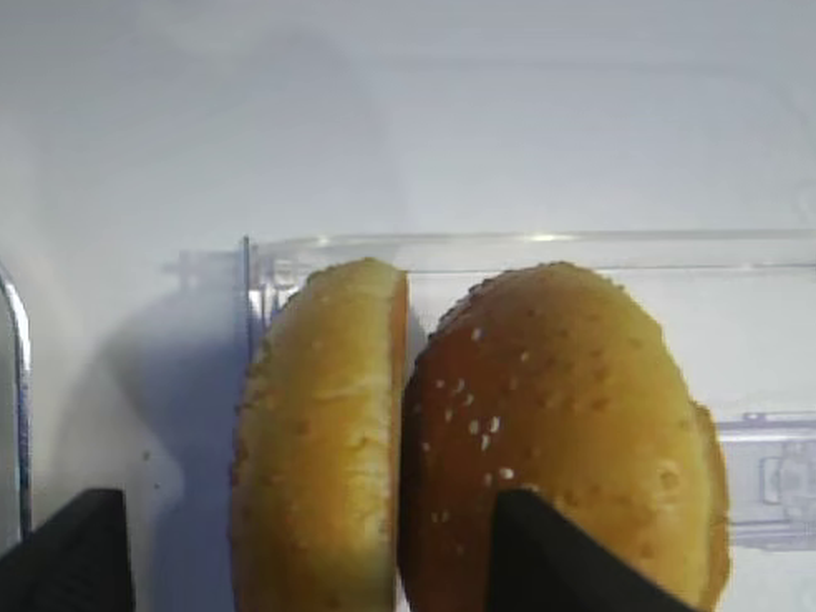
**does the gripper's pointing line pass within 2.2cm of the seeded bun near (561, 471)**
No

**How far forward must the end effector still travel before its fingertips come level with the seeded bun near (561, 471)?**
8mm along the approach axis.

